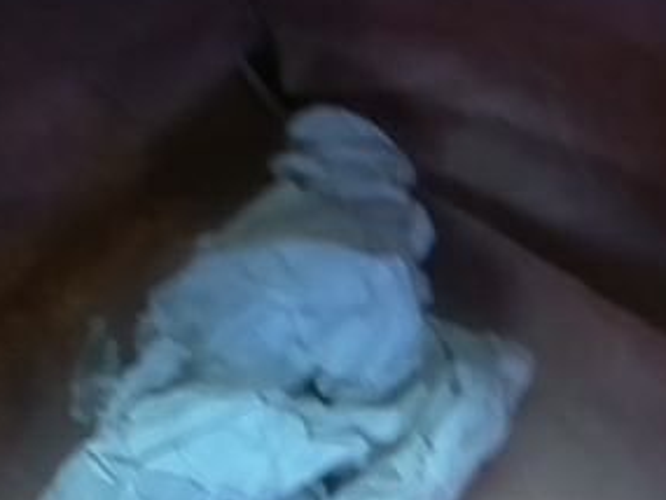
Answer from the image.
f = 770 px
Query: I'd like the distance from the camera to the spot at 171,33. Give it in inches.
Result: 4.8
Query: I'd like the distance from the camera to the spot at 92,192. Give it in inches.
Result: 4.9
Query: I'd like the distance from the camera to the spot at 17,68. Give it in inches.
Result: 4.3
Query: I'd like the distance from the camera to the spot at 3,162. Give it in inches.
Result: 4.5
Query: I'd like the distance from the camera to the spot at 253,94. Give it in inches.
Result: 5.4
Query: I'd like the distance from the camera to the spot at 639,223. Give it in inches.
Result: 4.8
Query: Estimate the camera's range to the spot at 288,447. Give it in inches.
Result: 3.4
